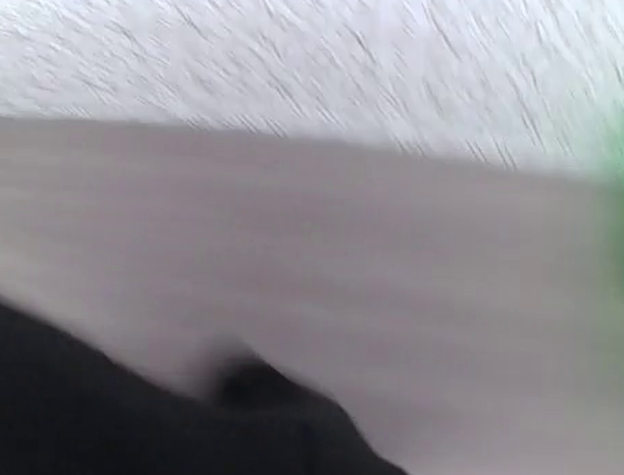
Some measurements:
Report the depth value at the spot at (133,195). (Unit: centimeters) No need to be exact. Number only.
55

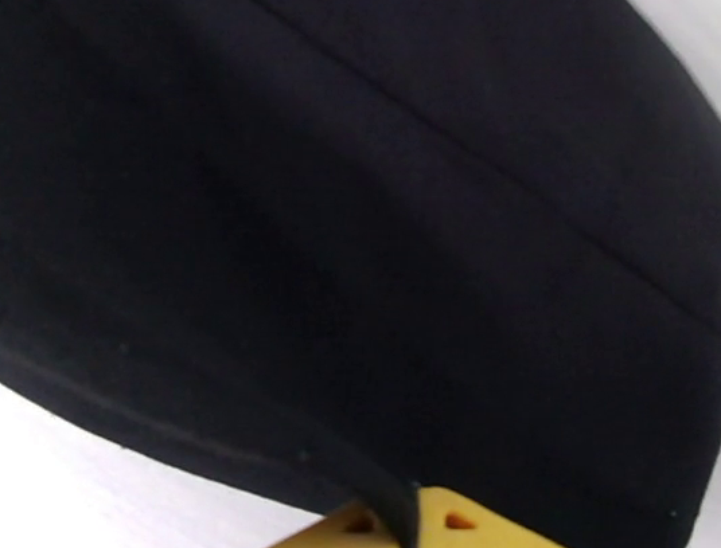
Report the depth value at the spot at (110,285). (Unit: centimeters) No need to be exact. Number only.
14

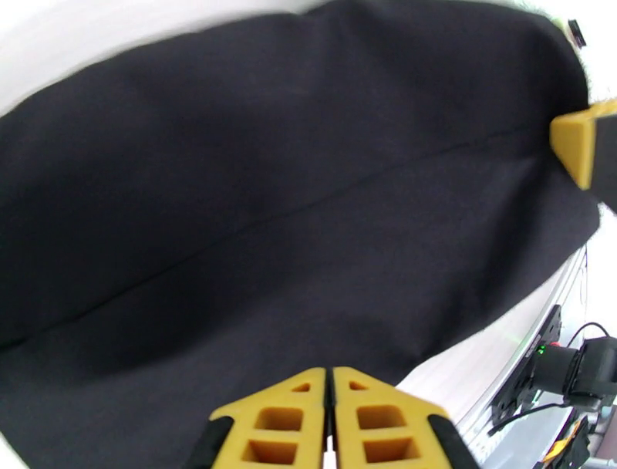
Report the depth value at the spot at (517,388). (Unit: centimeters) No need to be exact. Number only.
30

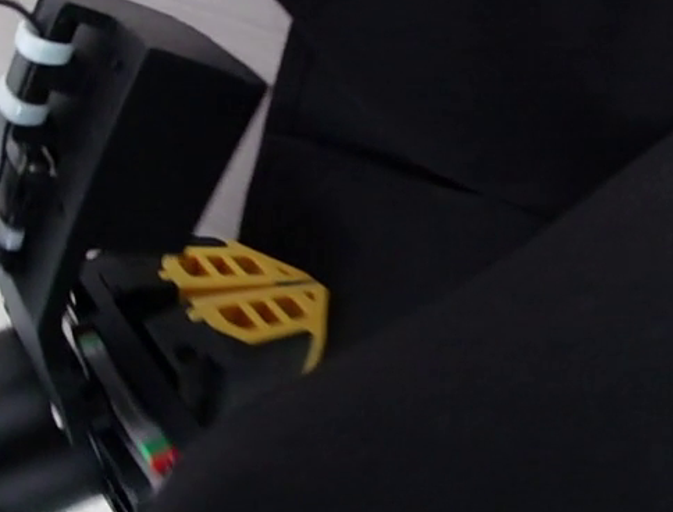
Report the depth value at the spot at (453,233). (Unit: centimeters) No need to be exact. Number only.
19

